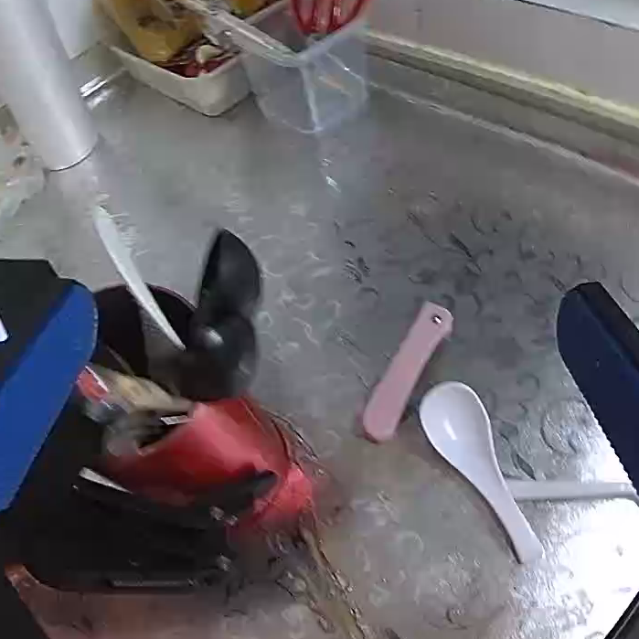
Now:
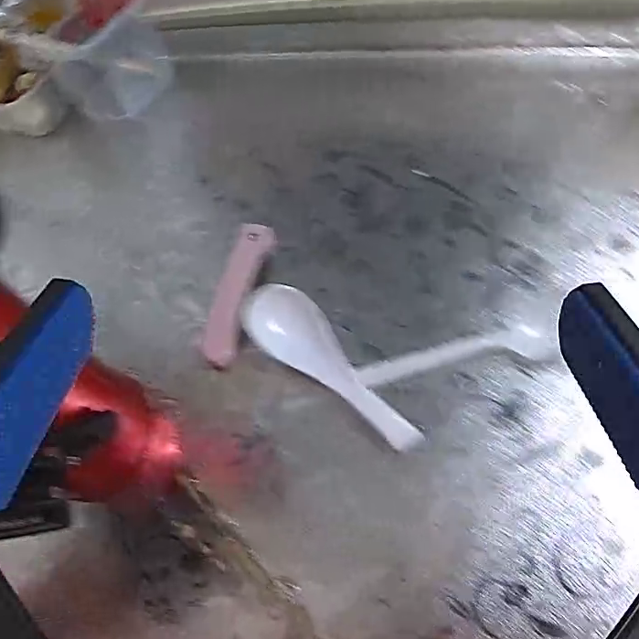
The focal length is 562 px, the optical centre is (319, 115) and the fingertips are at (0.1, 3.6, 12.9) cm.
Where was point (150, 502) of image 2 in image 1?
[270, 551]
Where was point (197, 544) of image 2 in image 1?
[306, 599]
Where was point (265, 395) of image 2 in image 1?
[414, 480]
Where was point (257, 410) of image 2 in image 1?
[402, 492]
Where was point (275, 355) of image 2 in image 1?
[437, 447]
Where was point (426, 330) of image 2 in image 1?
[571, 457]
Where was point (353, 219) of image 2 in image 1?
[531, 329]
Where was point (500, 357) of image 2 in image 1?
[628, 501]
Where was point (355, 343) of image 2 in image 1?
[508, 452]
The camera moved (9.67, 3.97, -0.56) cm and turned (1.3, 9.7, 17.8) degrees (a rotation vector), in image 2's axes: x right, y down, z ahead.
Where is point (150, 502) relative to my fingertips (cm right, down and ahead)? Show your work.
In image 1: (270, 551)
Lens distortion: too large to triangulate
Depth by eye ≈ 23.6 cm
Right of the camera ≈ -9.0 cm
Down from the camera ≈ 20.5 cm
Offset = (right, down, depth) − fingertips = (-9.0, 20.5, 23.6) − (0.1, 3.6, 12.9) = (-9.1, 16.9, 10.7) cm
Between the fingers? no
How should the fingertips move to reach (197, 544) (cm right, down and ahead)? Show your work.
In image 1: (306, 599)
Lens distortion: too large to triangulate
Depth by eye ≈ 21.4 cm
Right of the camera ≈ -6.1 cm
Down from the camera ≈ 21.3 cm
Offset = (right, down, depth) − fingertips = (-6.1, 21.3, 21.4) − (0.1, 3.6, 12.9) = (-6.2, 17.7, 8.5) cm
Between the fingers? no
